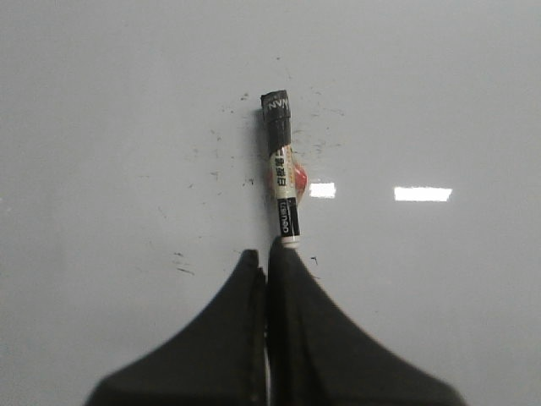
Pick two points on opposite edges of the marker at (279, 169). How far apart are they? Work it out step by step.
Real size ~ 1.6 cm
Edge pixels: (272, 171), (293, 168)
Size in the image = sqrt((293 - 272)**2 + (171 - 168)**2) = 21 px
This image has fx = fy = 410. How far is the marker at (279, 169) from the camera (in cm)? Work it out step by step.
Depth = focal length * real size / size in the image = 410 * 1.6 / 21 = 31.2 cm
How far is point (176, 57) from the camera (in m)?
0.339
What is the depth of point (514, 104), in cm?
33.1
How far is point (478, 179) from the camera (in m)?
0.327
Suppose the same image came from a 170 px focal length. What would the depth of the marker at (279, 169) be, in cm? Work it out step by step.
Depth = focal length * real size / size in the image = 170 * 1.6 / 21 = 13.0 cm
